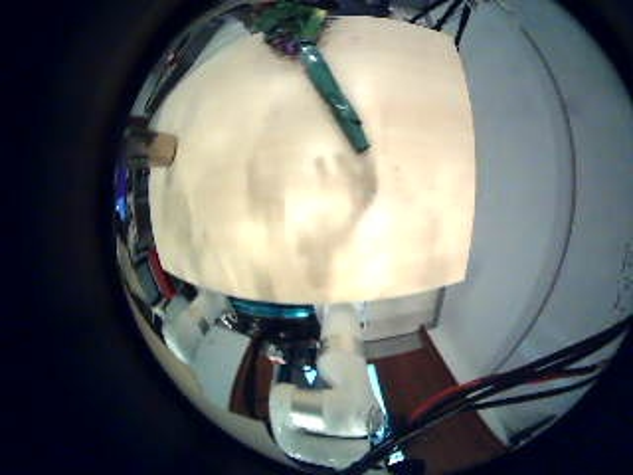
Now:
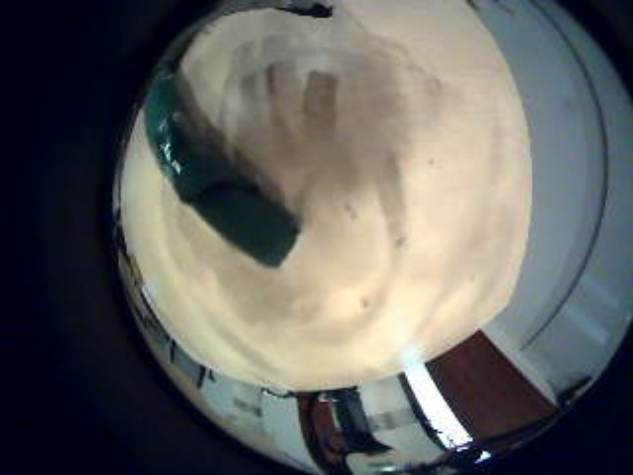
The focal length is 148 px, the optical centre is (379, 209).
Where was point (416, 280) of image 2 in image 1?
[399, 191]
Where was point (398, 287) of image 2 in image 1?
[391, 190]
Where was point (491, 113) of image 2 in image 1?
[447, 140]
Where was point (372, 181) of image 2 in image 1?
[394, 146]
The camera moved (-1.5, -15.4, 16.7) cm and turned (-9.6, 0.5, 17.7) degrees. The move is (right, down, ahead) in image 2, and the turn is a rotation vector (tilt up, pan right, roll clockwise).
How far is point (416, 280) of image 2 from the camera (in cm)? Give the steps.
Same point in image 1: (399, 191)
Lens distortion: small
Without the rotation = (399, 191) rotated by (9.6, -0.5, -17.7) degrees = (388, 160)
Shift in y = 160 - 280 = -120 px
Pixels from centre = 160 - 209 = -49 px
Depth = (focal length * move down - pixels from centre * move ahead) / shift = (148 * (-15.4) - (-49) * 16.7) / (-120) = (-2279.2 - (-818.3)) / (-120) = -1460.9 / (-120) = 12.2 cm
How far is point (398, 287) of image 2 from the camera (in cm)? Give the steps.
Same point in image 1: (391, 190)
Lens distortion: too large to triangulate
Estimated depth ≈ 11.4 cm
